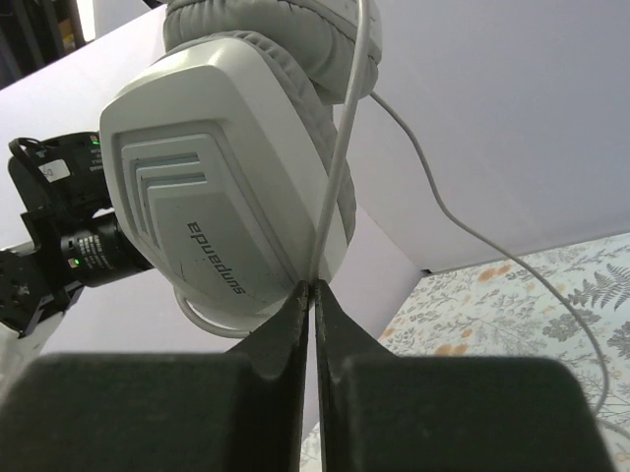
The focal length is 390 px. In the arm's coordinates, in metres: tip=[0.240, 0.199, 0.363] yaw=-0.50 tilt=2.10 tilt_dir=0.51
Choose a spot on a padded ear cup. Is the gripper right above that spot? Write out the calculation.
Padded ear cup: pixel (320, 48)
Going straight down, the gripper lands at: (311, 290)
Error right in the picture ≈ 0.067 m
Error up in the picture ≈ 0.019 m
Picture right, in the arm's axes = (cos(yaw), sin(yaw)) = (cos(-0.50), sin(-0.50)) = (0.878, -0.479)
Picture up, in the arm's axes = (-sin(yaw), cos(yaw)) = (0.479, 0.878)
Move = error right × picture right + error up × picture up = 0.067 × (0.878, -0.479) + 0.019 × (0.479, 0.878) = (0.068, -0.015) m
New position = tip + move = (0.240, 0.199) + (0.068, -0.015) = (0.308, 0.184) m
Length of the move = √(0.068² + (-0.015)²) = 0.070 m
Lined up (within 0.02 m)? 0.070 ≥ 0.02, so no
